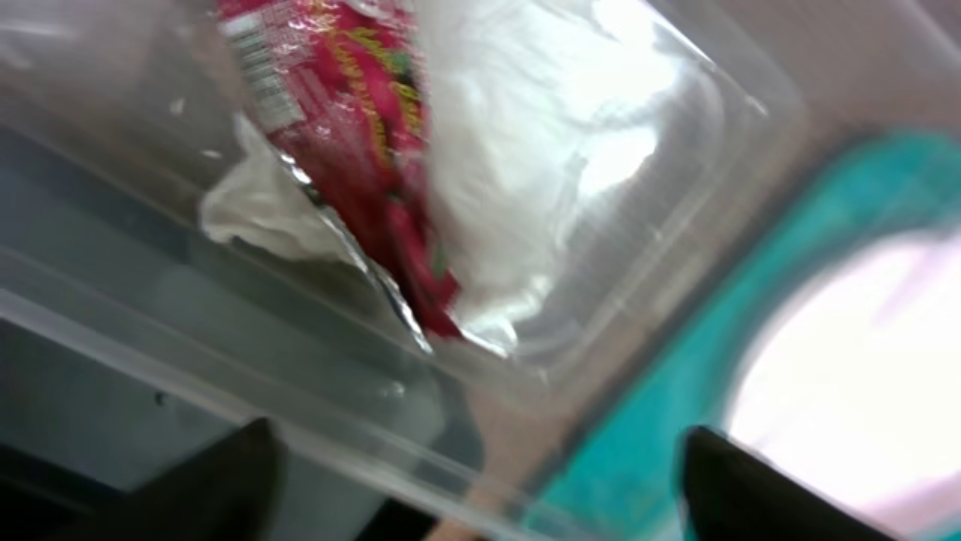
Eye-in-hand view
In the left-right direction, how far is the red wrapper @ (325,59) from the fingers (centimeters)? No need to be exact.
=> 5 left
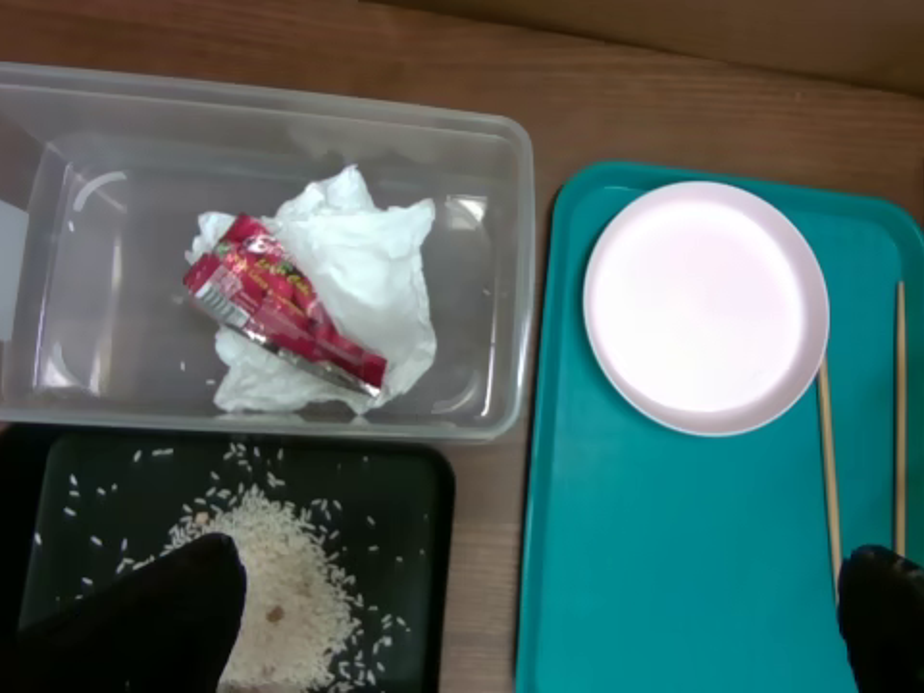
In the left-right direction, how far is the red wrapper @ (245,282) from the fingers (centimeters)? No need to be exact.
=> 18 left
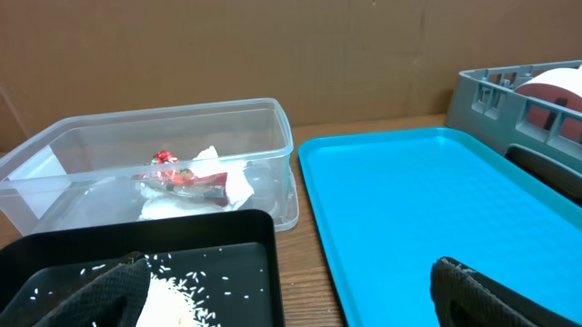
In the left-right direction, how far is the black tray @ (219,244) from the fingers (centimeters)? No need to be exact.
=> 8 left
